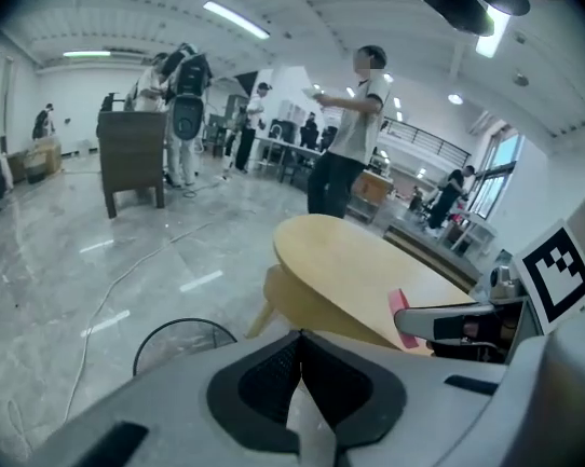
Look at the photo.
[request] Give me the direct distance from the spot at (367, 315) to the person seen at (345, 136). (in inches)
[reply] about 45.4 inches
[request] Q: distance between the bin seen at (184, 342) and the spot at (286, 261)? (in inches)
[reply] about 20.8 inches
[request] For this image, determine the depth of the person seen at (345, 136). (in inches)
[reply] about 40.5 inches
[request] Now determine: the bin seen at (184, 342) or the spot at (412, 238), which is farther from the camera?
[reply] the spot at (412, 238)
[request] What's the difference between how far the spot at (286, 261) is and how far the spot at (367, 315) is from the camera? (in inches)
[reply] about 2.8 inches
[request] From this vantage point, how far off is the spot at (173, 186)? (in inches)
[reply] about 65.9 inches
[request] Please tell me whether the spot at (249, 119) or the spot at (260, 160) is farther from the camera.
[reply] the spot at (260, 160)
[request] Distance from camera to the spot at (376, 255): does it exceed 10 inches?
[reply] yes
